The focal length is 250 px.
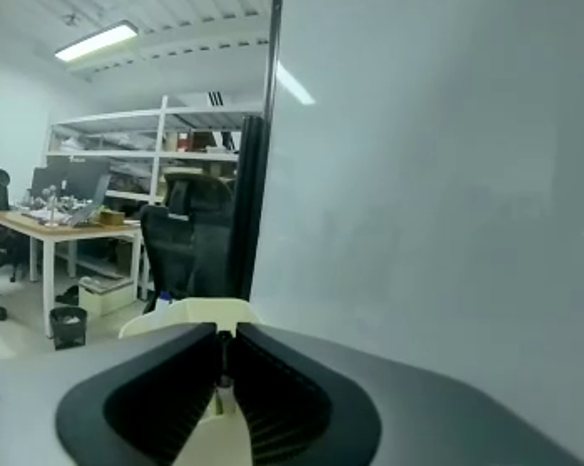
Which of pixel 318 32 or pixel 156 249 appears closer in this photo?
pixel 318 32

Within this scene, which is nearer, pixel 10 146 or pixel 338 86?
pixel 338 86

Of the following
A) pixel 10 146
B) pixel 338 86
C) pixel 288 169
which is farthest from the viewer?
pixel 10 146

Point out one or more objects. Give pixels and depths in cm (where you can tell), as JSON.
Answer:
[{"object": "whiteboard", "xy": [491, 112]}, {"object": "desk", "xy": [72, 233], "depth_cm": 124.5}, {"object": "tray", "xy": [189, 313], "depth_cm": 19.6}]

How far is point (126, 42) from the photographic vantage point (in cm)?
200.1

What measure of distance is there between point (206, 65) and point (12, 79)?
92.14 inches

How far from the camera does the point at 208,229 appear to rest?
88.8 cm

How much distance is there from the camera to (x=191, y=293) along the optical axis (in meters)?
1.02

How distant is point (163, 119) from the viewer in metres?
1.94

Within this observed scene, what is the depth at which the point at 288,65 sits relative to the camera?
0.20 metres

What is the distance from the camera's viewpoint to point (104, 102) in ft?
8.80

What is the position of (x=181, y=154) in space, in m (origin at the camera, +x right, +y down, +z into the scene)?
(-0.940, -0.682, 1.948)

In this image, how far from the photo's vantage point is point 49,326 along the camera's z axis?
1.11 meters

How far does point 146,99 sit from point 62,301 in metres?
2.73

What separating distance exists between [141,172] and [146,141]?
564mm

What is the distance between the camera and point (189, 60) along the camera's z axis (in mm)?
2444

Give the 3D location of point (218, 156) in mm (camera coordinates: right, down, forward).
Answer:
(-595, -639, 1943)

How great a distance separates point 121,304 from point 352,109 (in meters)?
2.35
